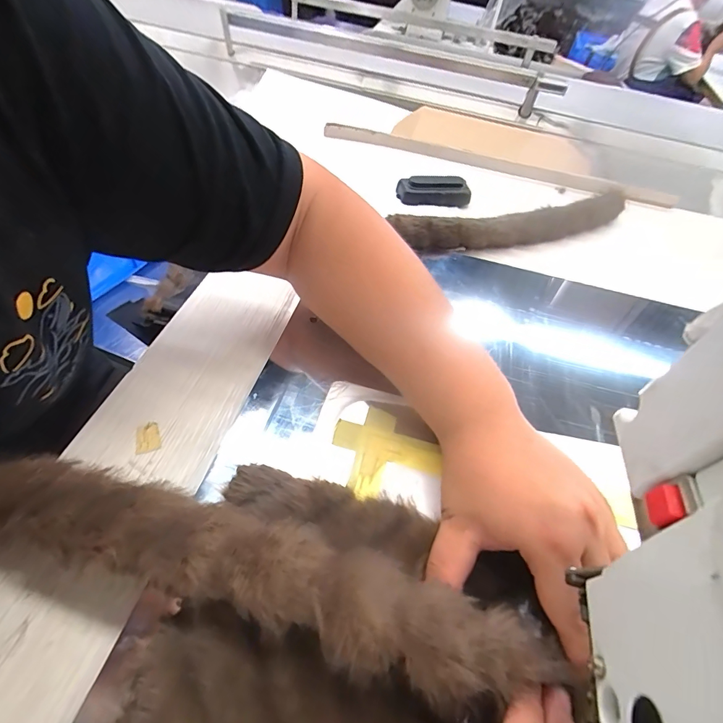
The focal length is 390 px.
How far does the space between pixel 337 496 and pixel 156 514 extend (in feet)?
0.350

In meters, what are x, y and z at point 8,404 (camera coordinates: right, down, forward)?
(-0.205, 0.025, 0.226)

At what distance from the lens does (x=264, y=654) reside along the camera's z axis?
0.683 ft

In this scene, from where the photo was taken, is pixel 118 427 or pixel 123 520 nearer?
pixel 123 520

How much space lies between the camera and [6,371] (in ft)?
0.700

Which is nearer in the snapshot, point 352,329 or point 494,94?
point 352,329

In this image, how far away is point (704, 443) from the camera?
139mm

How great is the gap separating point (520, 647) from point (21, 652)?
274mm

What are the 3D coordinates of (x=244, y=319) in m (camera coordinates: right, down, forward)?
(-0.123, -0.044, 0.409)

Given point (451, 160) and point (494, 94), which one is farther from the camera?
point (494, 94)

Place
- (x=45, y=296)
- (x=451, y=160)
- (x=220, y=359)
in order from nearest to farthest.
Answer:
(x=45, y=296)
(x=220, y=359)
(x=451, y=160)

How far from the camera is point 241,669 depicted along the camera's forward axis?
20.3 centimetres

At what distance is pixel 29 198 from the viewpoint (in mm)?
196

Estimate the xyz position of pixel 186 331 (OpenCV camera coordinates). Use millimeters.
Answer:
(-173, -30, 385)

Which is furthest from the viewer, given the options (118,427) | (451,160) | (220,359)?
(451,160)

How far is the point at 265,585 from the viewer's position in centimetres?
19.4

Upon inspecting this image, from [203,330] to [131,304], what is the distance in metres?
0.417

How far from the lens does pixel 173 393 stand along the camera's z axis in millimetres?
341

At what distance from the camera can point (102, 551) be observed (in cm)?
21.1

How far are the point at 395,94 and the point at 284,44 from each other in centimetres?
32.4

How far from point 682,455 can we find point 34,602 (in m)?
0.347

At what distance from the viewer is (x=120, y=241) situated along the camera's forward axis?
26.5 cm

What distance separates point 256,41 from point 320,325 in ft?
3.375
